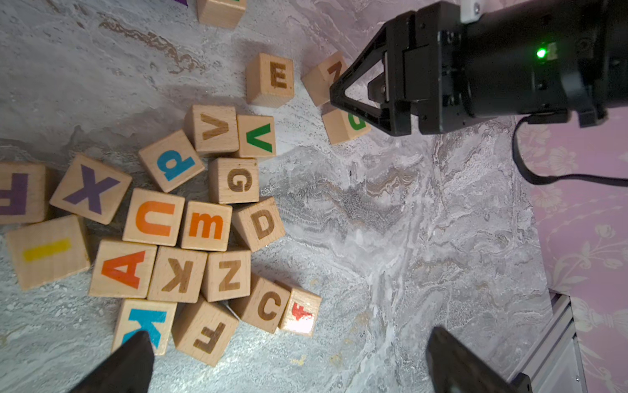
Query: What's the distance from my viewpoint to point x=535, y=299?
Result: 0.509 m
Query: So how far away from us is point x=55, y=221 in this picture?
Result: 0.136 m
Query: Is point x=532, y=216 nearer than 0.3 m to the camera or not? Answer yes or no.
Result: no
Query: please estimate depth for point x=63, y=378
Result: 0.160 m
Query: Could you figure out which of point x=246, y=374 and point x=518, y=344 is farther away?
Result: point x=518, y=344
Query: i need the depth for point x=204, y=155
Result: 0.194 m
